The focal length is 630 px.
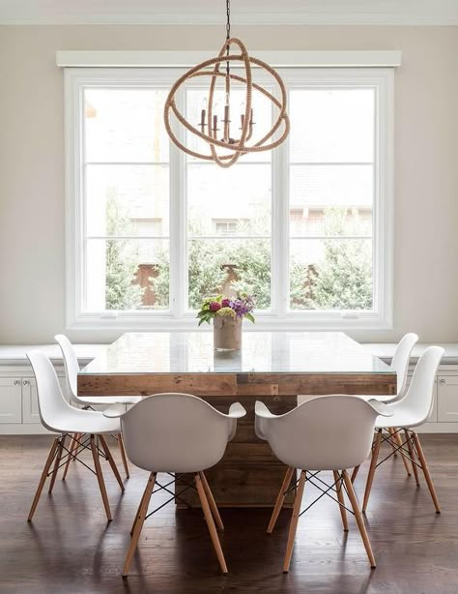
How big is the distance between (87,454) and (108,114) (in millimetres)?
2789

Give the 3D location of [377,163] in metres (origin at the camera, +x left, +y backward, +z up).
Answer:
(-1.24, -5.24, 1.12)

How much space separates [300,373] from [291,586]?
87 centimetres

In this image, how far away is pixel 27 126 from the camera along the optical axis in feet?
17.0

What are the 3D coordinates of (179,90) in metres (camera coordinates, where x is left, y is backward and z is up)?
(0.41, -5.22, 1.72)

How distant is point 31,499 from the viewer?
3451 mm

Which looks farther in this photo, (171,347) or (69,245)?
(69,245)

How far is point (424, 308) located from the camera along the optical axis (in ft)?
17.3

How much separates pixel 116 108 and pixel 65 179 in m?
0.74

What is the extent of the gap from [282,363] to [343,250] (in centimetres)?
255

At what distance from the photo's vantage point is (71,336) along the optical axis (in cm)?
527

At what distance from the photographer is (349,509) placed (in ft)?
10.4

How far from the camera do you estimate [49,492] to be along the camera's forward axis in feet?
11.6

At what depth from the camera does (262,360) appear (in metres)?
3.12

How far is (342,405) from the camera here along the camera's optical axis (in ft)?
8.25

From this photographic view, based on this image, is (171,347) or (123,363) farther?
(171,347)

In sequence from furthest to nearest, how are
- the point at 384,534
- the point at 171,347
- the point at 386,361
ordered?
the point at 386,361, the point at 171,347, the point at 384,534

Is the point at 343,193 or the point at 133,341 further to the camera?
the point at 343,193

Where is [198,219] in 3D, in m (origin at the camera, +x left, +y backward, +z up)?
(0.26, -5.33, 0.66)

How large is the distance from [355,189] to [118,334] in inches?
92.4

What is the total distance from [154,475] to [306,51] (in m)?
3.79

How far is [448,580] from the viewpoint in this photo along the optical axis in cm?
256

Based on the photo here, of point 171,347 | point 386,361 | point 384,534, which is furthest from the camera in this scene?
point 386,361
